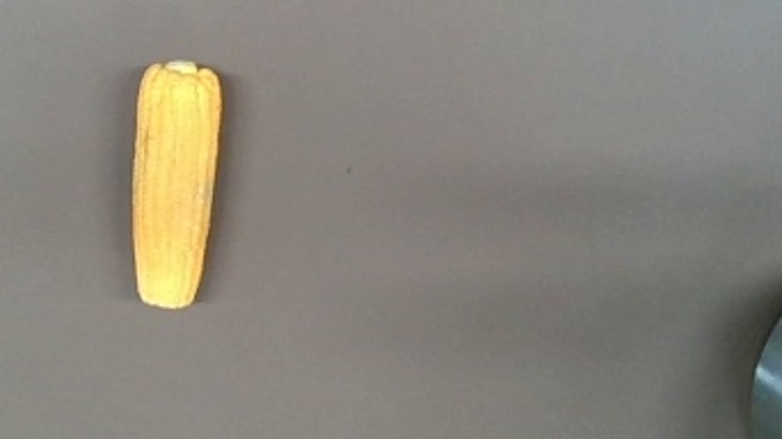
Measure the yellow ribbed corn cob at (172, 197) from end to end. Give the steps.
Physical span ≈ 15.4 cm
Edges: (165, 307), (182, 63)
Span in the image = √((182 - 165)² + (307 - 63)²) = 245 px
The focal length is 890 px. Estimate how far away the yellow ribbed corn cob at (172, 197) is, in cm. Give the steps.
Depth = focal length · physical span / span in the image = 890 · 15.4 / 245 = 55.9 cm
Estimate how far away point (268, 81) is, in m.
0.57
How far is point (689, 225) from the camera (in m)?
0.59
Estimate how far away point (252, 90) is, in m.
0.57
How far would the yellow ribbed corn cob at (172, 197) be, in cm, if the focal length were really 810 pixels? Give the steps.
Depth = focal length · physical span / span in the image = 810 · 15.4 / 245 = 50.9 cm
